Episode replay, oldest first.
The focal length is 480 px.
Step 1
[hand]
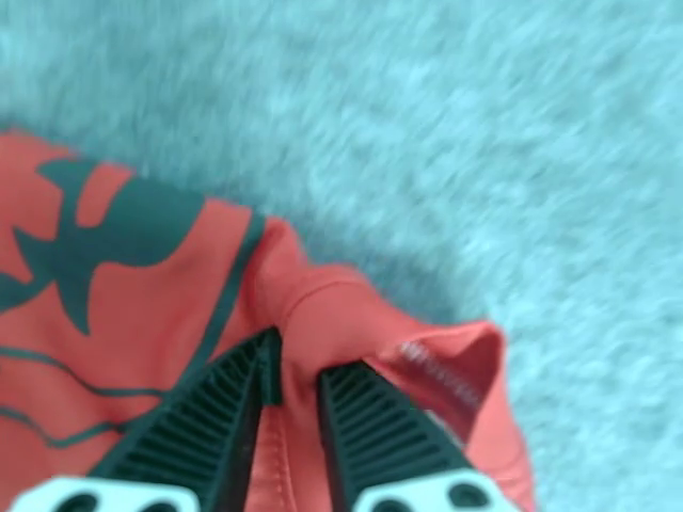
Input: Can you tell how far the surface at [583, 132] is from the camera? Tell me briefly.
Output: Maybe 13.0 centimeters.
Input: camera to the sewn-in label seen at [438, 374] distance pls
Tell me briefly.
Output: Close to 12.1 centimeters.
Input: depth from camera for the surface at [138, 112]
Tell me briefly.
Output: The depth is 13.7 centimeters.
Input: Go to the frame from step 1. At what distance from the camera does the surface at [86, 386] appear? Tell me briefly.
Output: It's 13.4 centimeters away.
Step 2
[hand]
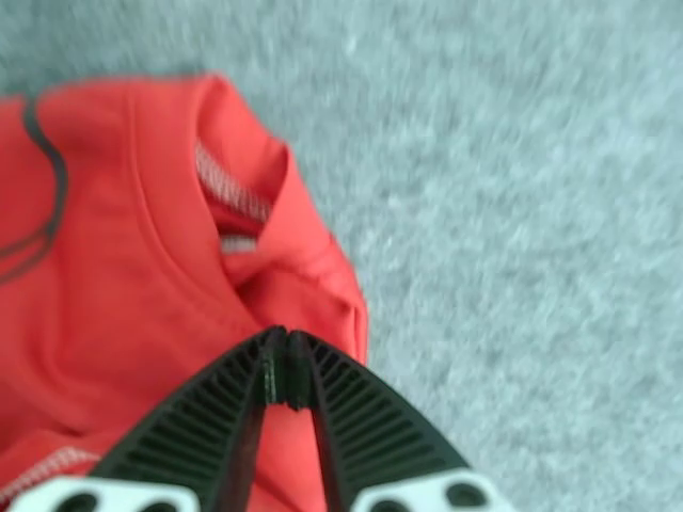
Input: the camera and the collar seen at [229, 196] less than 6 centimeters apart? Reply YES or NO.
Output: NO
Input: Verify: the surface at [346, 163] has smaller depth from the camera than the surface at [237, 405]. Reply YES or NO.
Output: NO
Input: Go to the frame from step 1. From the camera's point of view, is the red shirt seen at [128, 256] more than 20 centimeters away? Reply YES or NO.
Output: NO
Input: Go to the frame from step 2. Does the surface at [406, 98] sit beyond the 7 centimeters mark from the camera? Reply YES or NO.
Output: YES
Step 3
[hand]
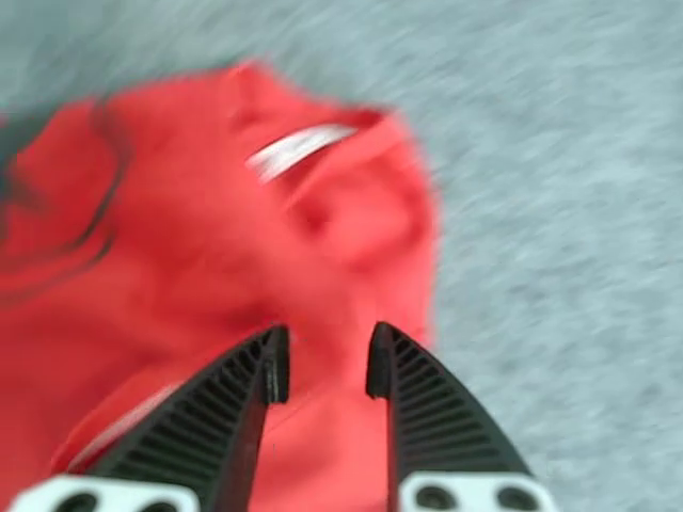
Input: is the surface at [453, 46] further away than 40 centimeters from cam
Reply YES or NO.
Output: NO
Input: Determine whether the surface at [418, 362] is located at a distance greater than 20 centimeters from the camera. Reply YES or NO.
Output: NO
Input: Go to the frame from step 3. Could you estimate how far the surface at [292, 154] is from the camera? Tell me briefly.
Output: It's 14.9 centimeters away.
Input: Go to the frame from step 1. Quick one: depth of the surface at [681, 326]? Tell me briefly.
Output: The depth is 13.0 centimeters.
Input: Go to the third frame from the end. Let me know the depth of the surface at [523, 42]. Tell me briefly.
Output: Around 13.1 centimeters.
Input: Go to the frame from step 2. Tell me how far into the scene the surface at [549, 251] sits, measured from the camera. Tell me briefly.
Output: Close to 15.0 centimeters.
